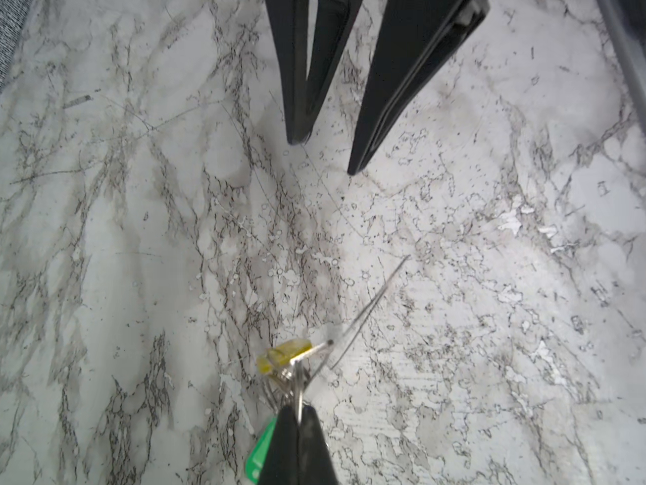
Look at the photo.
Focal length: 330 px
1. Work out how far pixel column 32, row 139 is from pixel column 225, row 233. Answer in metres. Reply in plain English.
The straight-line distance between pixel column 32, row 139 and pixel column 225, row 233 is 0.313 m.
2. Could you estimate how far pixel column 618, row 404 is from the camera, in metres? Reply in plain English.
The estimated depth of pixel column 618, row 404 from the camera is 0.219 m.
3. Let me know the depth of pixel column 514, row 81. Answer in metres. Reply in plain English.
The camera is separated from pixel column 514, row 81 by 0.293 m.
4. Guess how far pixel column 544, row 431 is from the lens. Answer in metres. Reply in plain English.
The depth of pixel column 544, row 431 is 0.221 m.
5. Please report the distance between the lens and pixel column 364, row 306. Answer in metres. Reply in plain English.
The distance from the camera to pixel column 364, row 306 is 0.260 m.
6. What's the camera depth reading for pixel column 225, row 233, in metres? Reply in plain English.
The distance between the lens and pixel column 225, row 233 is 0.299 m.
7. Say whether pixel column 207, row 468 sits closer to the lens than pixel column 32, row 139 does. True or false?
true
